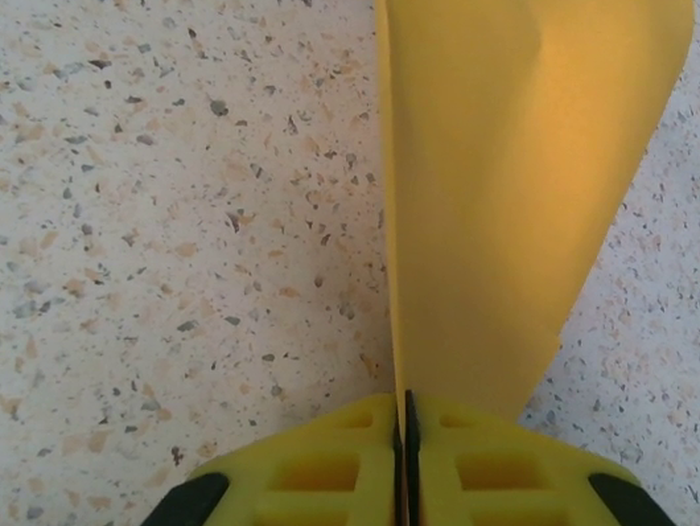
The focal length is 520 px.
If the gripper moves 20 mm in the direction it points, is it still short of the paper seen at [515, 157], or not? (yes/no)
Yes
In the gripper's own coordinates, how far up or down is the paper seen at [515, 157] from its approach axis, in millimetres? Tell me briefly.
Estimate: 34 mm up.
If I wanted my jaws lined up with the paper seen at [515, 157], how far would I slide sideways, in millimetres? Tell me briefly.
26 mm to the right, approximately.
